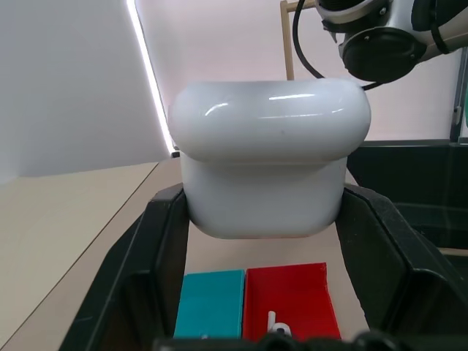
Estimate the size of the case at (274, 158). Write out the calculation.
Actual span ≈ 4.8 cm
Edges: (180, 161), (347, 156)
Apparent span = √((347 - 180)² + (161 - 156)²) = 167 px
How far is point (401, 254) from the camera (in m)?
0.061
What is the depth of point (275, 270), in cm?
25.7
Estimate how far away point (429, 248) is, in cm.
6.1
